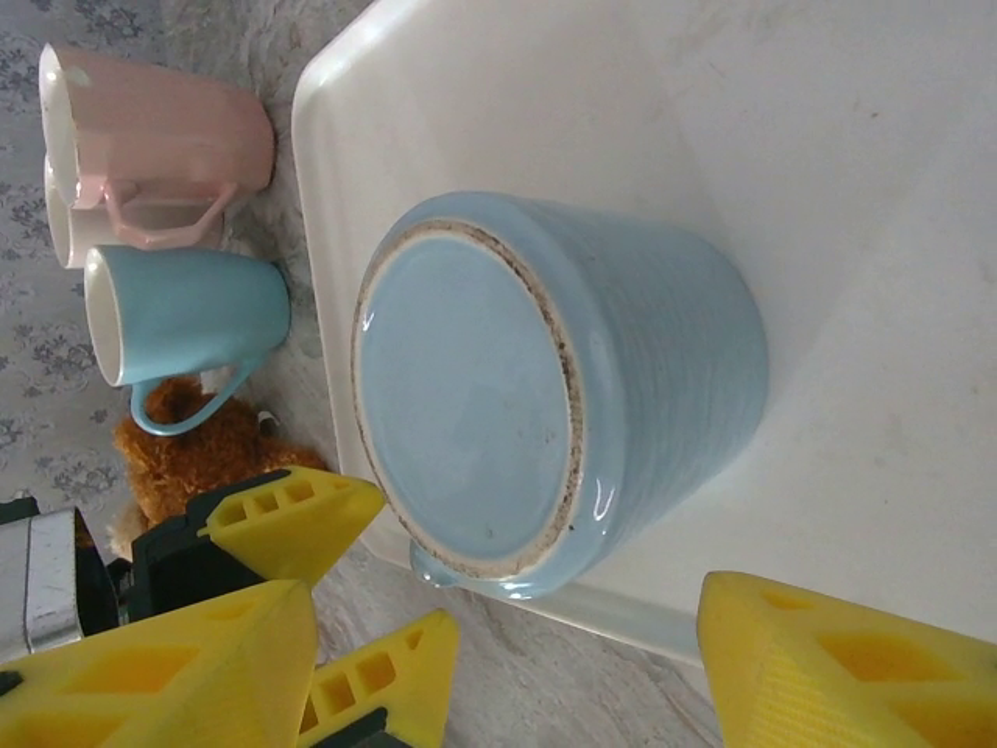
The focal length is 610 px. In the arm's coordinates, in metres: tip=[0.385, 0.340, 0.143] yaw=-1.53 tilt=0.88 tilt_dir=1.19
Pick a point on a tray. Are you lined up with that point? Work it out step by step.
Tray: pixel (815, 136)
Spot straight below the gripper: (815, 460)
Error right in the image: about -0.002 m
Error up in the image: about 0.089 m
Image right, in the arm's axes = (cos(yaw), sin(yaw)) = (cos(-1.53), sin(-1.53)) = (0.041, -0.999)
Image up, in the arm's axes = (-sin(yaw), cos(yaw)) = (0.999, 0.041)
Move = error right * image right + error up * image up = -0.002 * (0.041, -0.999) + 0.089 * (0.999, 0.041) = (0.089, 0.006) m
Target = tip + move = (0.385, 0.340) + (0.089, 0.006) = (0.474, 0.346) m
Distance to move = sqrt(0.089^2 + 0.006^2) = 0.089 m
Lined up (within 0.02 m)? 0.089 >= 0.02, so no
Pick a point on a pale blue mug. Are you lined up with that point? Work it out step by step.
Pale blue mug: pixel (172, 312)
Spot straight below the gripper: (815, 460)
Error right in the image: about -0.318 m
Error up in the image: about 0.044 m
Image right, in the arm's axes = (cos(yaw), sin(yaw)) = (cos(-1.53), sin(-1.53)) = (0.041, -0.999)
Image up, in the arm's axes = (-sin(yaw), cos(yaw)) = (0.999, 0.041)
Move = error right * image right + error up * image up = -0.318 * (0.041, -0.999) + 0.044 * (0.999, 0.041) = (0.031, 0.319) m
Target = tip + move = (0.385, 0.340) + (0.031, 0.319) = (0.416, 0.659) m
Distance to move = sqrt(0.031^2 + 0.319^2) = 0.321 m
Lined up (within 0.02 m)? 0.321 >= 0.02, so no
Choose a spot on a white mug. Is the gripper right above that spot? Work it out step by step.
White mug: pixel (78, 229)
Spot straight below the gripper: (815, 460)
Error right in the image: about -0.417 m
Error up in the image: about 0.098 m
Image right, in the arm's axes = (cos(yaw), sin(yaw)) = (cos(-1.53), sin(-1.53)) = (0.041, -0.999)
Image up, in the arm's axes = (-sin(yaw), cos(yaw)) = (0.999, 0.041)
Move = error right * image right + error up * image up = -0.417 * (0.041, -0.999) + 0.098 * (0.999, 0.041) = (0.081, 0.421) m
Target = tip + move = (0.385, 0.340) + (0.081, 0.421) = (0.466, 0.761) m
Distance to move = sqrt(0.081^2 + 0.421^2) = 0.429 m
Lined up (within 0.02 m)? 0.429 >= 0.02, so no
